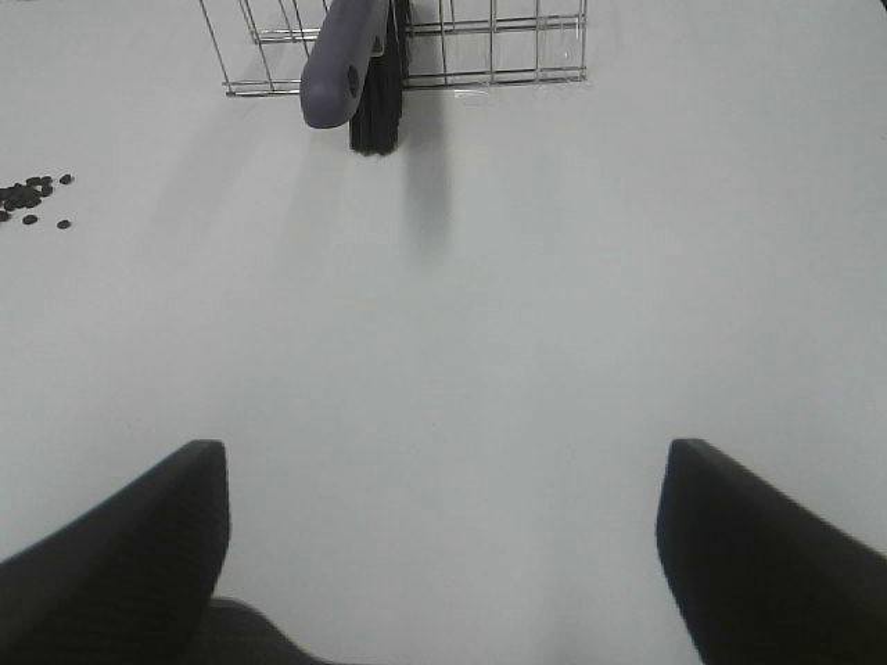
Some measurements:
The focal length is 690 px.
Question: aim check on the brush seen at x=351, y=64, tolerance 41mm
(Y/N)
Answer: N.

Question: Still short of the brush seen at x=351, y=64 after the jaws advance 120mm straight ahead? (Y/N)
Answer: Y.

